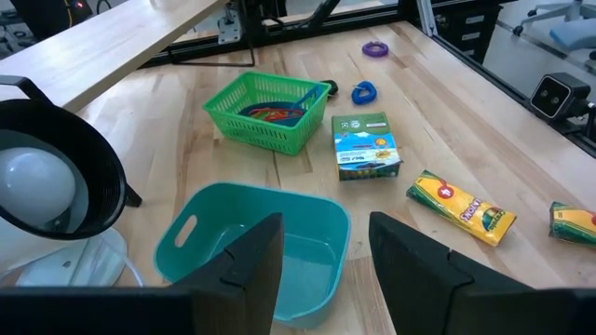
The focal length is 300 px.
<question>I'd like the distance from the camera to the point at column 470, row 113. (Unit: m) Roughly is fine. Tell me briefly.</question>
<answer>About 0.43 m.</answer>
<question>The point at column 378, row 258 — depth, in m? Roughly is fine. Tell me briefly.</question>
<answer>It's roughly 0.10 m from the lens.</answer>
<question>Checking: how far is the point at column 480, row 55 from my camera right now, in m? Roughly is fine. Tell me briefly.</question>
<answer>0.78 m.</answer>
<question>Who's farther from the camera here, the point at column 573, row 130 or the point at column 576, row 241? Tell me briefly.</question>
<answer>I'd go with the point at column 573, row 130.</answer>
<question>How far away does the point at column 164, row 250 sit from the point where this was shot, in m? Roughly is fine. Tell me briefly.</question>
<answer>Around 0.26 m.</answer>
